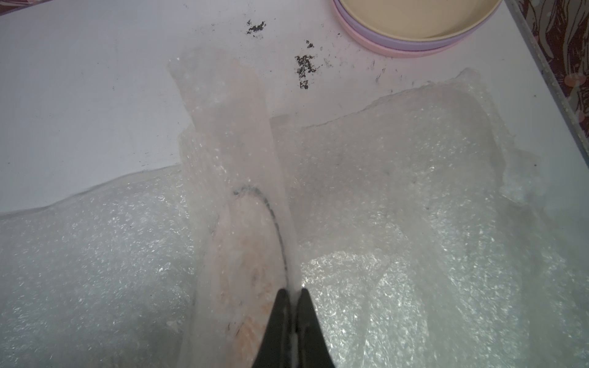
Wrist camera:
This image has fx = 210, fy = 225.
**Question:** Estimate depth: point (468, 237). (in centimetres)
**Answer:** About 22.6 centimetres.

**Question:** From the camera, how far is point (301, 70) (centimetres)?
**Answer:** About 27.5 centimetres.

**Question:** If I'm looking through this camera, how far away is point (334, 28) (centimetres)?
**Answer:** About 28.3 centimetres.

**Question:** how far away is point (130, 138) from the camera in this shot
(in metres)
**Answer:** About 0.270 metres.

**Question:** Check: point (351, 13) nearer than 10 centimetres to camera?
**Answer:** Nope.

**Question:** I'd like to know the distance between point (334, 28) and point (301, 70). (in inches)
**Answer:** About 2.9 inches.

